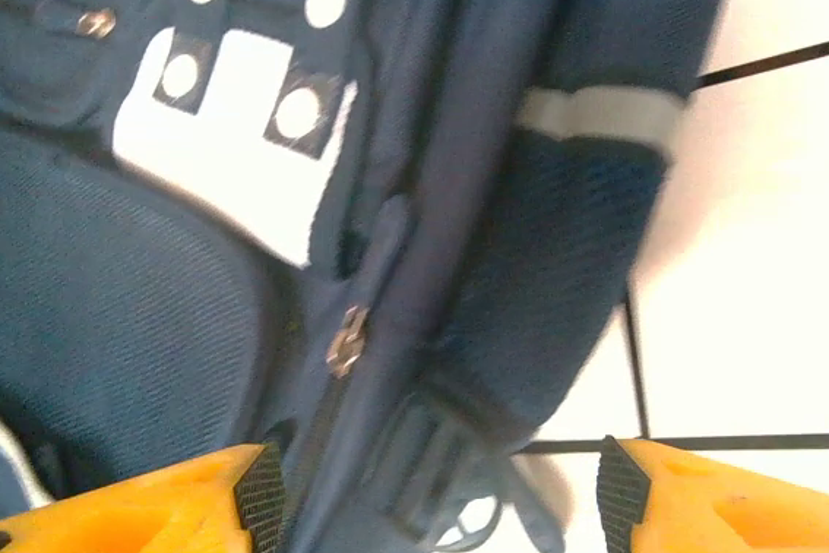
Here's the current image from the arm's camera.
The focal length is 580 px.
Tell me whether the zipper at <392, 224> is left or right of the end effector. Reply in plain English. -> In this image, the zipper at <392, 224> sits on the gripper's left.
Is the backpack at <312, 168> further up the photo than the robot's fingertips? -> Yes.
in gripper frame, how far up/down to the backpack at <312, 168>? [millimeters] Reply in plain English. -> The gripper's vertical error to the backpack at <312, 168>, expressed in its own frame, is 21 mm up.
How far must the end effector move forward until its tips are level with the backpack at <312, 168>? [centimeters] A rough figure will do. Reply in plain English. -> Counting only the direction the gripper points, the backpack at <312, 168> is ahead of the jaw tips by 9 cm.
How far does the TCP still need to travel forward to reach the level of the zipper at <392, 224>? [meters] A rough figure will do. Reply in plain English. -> For the fingertips to be even with the zipper at <392, 224>, the arm must advance 0.07 m.
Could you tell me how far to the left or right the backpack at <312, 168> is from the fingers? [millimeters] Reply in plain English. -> The side-to-side move that centers the gripper on the backpack at <312, 168> is 36 mm to the left.
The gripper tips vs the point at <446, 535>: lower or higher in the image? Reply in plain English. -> In the image, the gripper tips appear higher than the point at <446, 535>.
